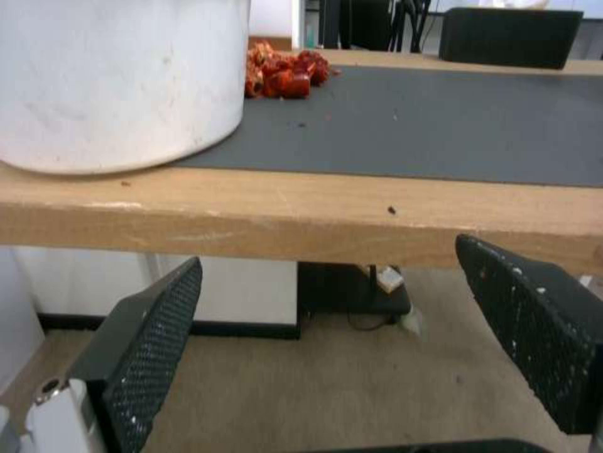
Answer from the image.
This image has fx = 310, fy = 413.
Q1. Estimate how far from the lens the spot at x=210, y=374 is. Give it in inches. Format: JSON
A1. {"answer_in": 40.0}

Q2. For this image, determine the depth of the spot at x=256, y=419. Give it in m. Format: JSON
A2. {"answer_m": 0.916}

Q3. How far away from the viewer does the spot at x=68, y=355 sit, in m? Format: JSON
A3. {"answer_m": 1.089}

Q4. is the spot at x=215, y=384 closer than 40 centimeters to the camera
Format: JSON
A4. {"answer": false}

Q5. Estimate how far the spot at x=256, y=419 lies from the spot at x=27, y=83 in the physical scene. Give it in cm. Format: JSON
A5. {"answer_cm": 90.1}

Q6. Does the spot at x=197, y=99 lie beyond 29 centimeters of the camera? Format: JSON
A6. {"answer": false}

